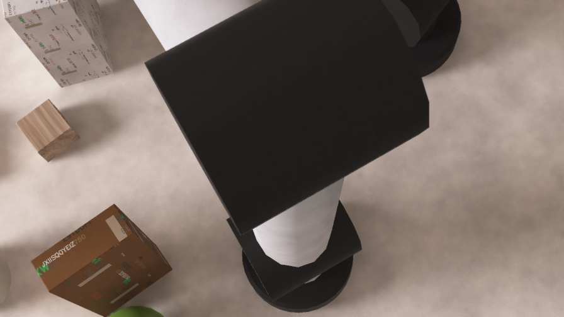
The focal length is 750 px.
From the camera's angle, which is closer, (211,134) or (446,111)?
(211,134)

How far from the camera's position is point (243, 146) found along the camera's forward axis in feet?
0.987

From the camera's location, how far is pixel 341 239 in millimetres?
682

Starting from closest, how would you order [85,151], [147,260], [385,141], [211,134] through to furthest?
[211,134] < [385,141] < [147,260] < [85,151]

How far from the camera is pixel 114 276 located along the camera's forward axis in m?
0.728

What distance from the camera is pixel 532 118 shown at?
0.861 meters

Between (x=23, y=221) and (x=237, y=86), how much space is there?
0.631 m

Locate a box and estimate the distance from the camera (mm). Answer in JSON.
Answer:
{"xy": [63, 37], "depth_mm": 813}

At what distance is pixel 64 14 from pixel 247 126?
537mm

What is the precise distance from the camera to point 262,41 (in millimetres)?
308

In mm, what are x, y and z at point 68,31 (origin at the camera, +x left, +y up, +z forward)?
(229, 137, 805)

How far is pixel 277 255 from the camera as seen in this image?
24.30 inches

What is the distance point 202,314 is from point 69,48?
33.0 centimetres

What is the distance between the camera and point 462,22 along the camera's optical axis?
2.976 feet

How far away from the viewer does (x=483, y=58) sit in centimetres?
89.0

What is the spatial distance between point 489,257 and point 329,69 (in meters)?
0.566

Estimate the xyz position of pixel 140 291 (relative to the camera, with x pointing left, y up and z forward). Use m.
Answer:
(0.155, -0.146, 0.819)

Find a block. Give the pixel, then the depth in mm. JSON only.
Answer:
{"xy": [48, 130], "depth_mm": 857}

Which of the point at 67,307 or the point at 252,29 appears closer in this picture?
the point at 252,29
